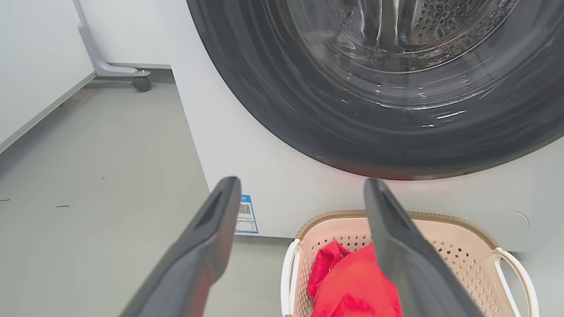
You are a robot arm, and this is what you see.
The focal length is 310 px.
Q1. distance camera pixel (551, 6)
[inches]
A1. 11.5

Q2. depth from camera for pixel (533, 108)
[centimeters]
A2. 32.2

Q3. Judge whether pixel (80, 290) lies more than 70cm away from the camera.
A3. No

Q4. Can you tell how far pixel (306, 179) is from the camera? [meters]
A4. 0.465

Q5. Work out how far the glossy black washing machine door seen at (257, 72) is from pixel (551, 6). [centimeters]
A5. 32.3

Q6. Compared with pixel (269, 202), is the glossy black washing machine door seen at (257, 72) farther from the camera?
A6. No

